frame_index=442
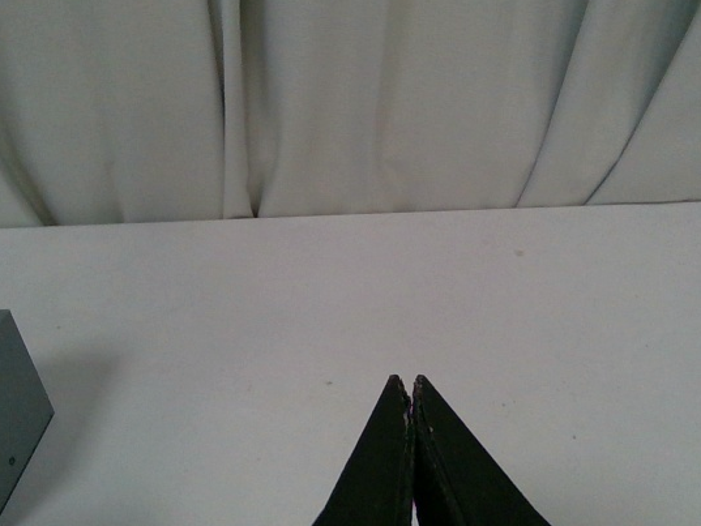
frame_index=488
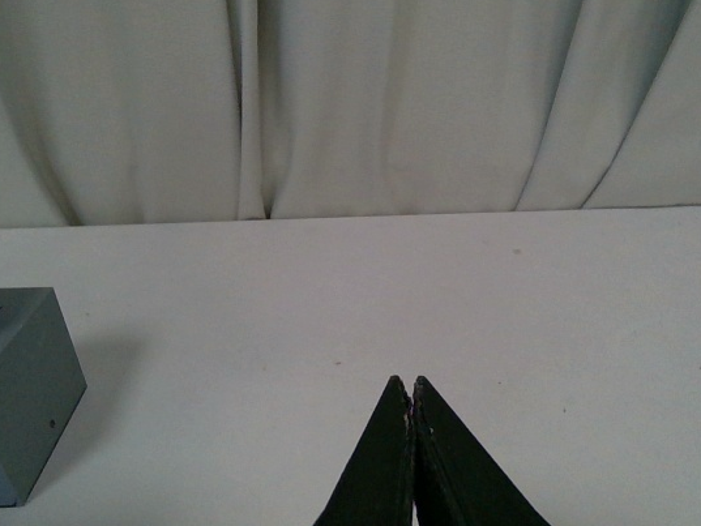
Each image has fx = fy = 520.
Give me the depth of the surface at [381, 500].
66mm

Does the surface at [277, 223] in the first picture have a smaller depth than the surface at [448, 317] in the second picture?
no

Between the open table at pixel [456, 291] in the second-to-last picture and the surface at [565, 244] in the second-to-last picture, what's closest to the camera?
the open table at pixel [456, 291] in the second-to-last picture

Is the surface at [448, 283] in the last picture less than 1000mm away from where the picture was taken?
yes

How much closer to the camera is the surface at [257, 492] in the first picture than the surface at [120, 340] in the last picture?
125mm

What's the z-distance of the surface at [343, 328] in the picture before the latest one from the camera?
406mm

